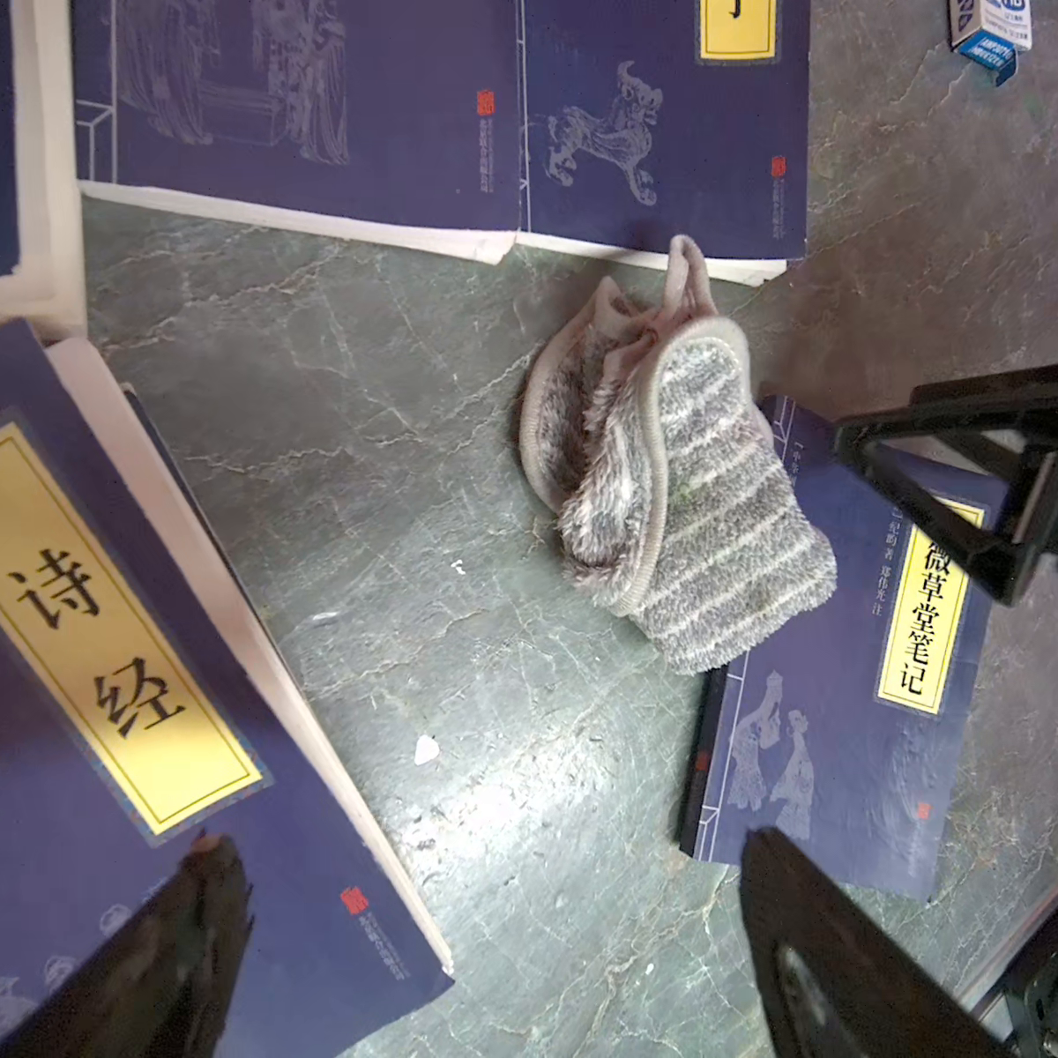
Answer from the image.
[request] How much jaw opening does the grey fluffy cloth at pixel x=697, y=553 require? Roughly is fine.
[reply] About 0.08 m.
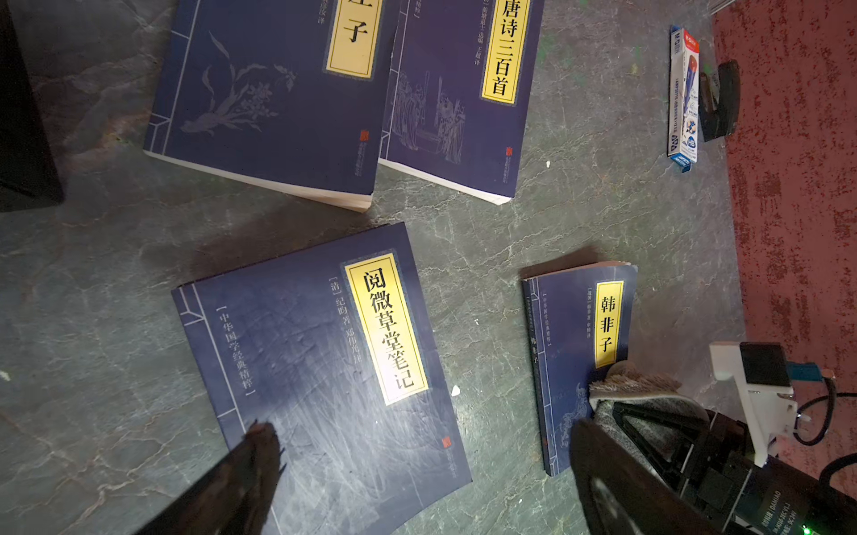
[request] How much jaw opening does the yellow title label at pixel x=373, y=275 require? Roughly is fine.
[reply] About 0.03 m.
